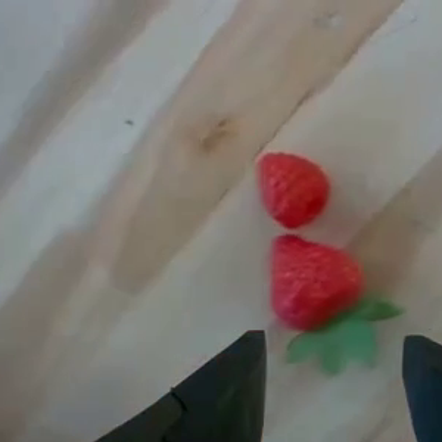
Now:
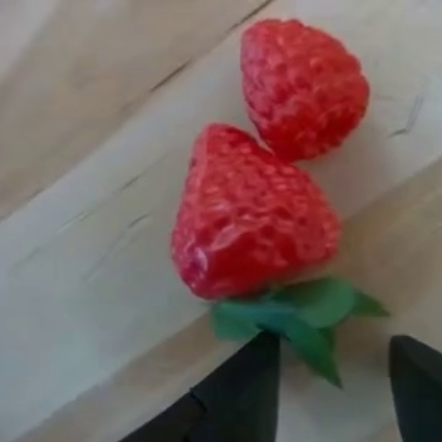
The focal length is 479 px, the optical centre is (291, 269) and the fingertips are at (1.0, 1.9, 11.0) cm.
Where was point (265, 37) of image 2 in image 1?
[266, 167]
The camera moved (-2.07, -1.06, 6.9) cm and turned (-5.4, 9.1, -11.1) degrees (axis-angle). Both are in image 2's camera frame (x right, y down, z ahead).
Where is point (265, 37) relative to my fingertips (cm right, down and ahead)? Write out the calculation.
Match in image 1: (266, 167)
Lens distortion: small
Without the rotation = (266, 167) rotated by (5.4, -9.1, 11.1) degrees = (213, 106)
Parallax in y = 106 - 37 = 69 px
Pixels from centre = 106 - 269 = -163 px
Depth = (focal length * move down - pixels from centre * move ahead) / parallax = (479 * (-1.06) - (-163) * 6.9) / 69 = (-507.74 - (-1124.7)) / 69 = 616.96 / 69 = 8.9 cm
Right of the camera = (x - centre x) * depth / focal length = (265 - 291) * 8.9 / 479 = -0.5 cm
Down from the camera = (y - centre y) * depth / focal length = (37 - 269) * 8.9 / 479 = -4.3 cm
Offset = (right, down, depth) - fingertips = (-0.5, -4.3, 8.9) - (1.0, 1.9, 11.0) = (-1.5, -6.2, -2.1) cm
Would closing now pinch that exact spot? no
